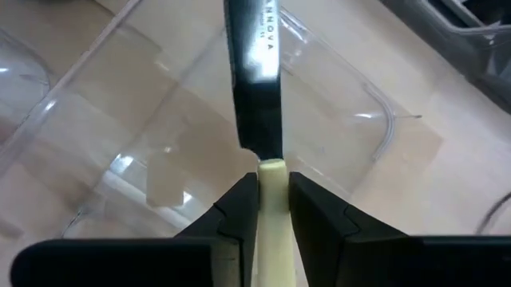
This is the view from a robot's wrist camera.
For the TCP to aim directly at the black-bladed spatula at x=257, y=96, the required in-plane correction is 0.4 inches to the left and 1.4 inches up.
The black-bladed spatula at x=257, y=96 lies ahead of the gripper tips, along the gripper axis, by 0.5 inches.
